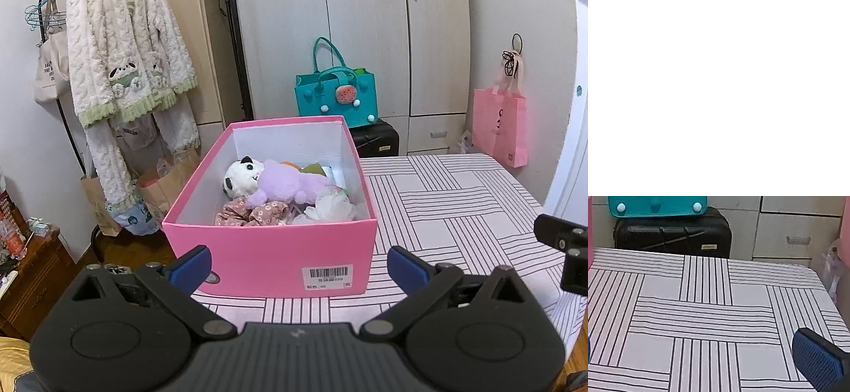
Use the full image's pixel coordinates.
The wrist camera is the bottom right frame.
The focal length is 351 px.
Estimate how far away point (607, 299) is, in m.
0.453
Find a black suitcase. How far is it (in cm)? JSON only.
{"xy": [672, 234], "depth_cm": 103.3}
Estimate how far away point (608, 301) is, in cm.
45.1
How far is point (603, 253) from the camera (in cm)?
56.8
